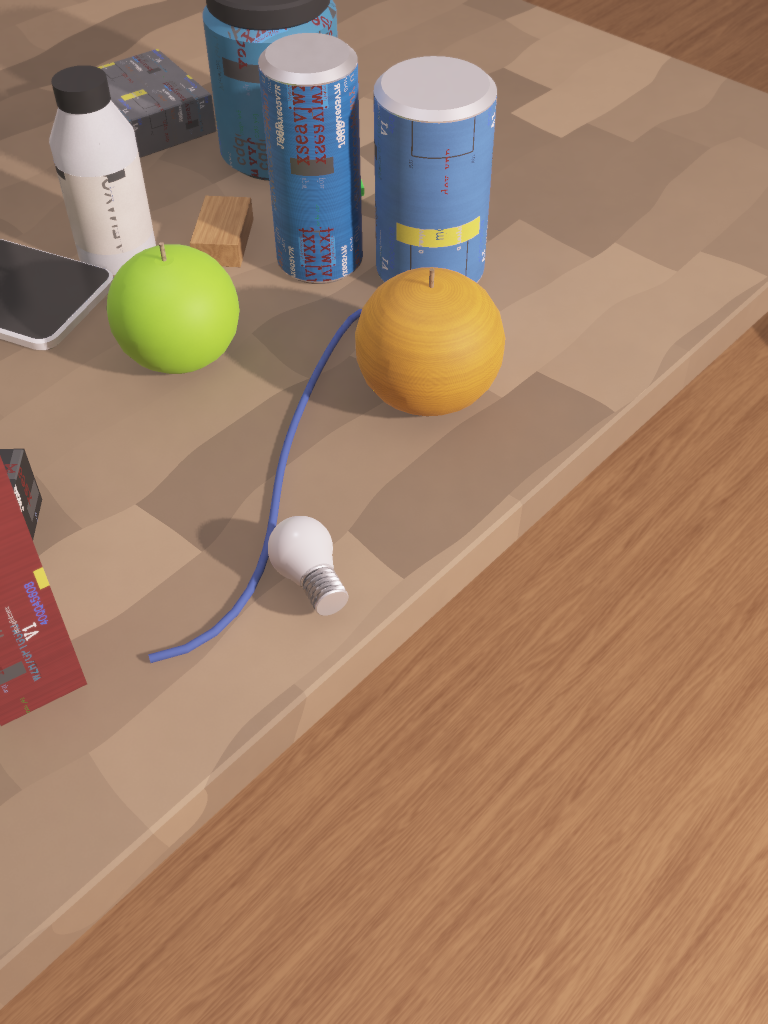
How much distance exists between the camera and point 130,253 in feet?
2.224

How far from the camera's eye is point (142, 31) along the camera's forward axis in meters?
0.897

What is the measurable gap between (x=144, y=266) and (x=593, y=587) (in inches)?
36.41

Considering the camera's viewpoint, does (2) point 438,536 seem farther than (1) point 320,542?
Yes

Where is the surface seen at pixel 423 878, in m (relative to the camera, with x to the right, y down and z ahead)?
(0.041, 0.377, 1.148)

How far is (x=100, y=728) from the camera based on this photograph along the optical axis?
476mm

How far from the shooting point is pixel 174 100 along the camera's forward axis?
0.767m

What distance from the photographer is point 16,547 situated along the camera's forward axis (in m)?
0.413

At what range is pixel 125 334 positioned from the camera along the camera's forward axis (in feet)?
1.928

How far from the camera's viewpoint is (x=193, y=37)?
0.890 m

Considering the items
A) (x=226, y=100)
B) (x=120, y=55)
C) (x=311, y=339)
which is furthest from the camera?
(x=120, y=55)

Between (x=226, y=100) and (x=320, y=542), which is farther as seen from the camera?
(x=226, y=100)

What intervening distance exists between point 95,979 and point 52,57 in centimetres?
83.7

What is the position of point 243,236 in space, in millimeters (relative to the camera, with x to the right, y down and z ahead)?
(-87, -171, 693)

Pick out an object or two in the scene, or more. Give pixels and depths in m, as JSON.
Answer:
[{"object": "block", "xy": [224, 229], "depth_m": 0.687}]

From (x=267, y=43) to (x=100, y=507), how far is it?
0.312 meters

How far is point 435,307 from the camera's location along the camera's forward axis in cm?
55.0

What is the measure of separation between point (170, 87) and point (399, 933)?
2.645ft
